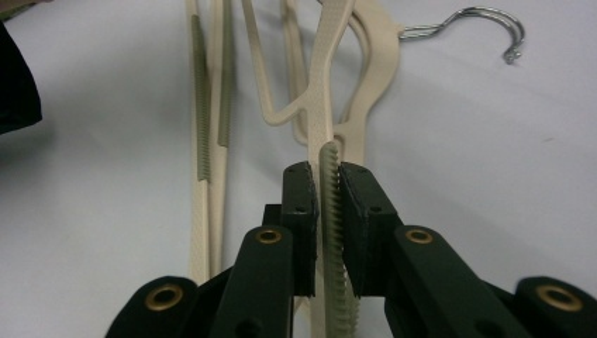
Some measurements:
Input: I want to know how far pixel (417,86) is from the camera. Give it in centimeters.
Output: 19 centimeters.
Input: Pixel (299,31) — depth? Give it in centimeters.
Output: 23 centimeters.
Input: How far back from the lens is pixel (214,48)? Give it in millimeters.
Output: 221 millimeters.
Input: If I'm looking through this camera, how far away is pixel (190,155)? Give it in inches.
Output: 7 inches.
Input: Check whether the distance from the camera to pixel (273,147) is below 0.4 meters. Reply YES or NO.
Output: YES.
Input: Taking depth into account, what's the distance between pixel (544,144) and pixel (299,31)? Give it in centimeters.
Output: 17 centimeters.
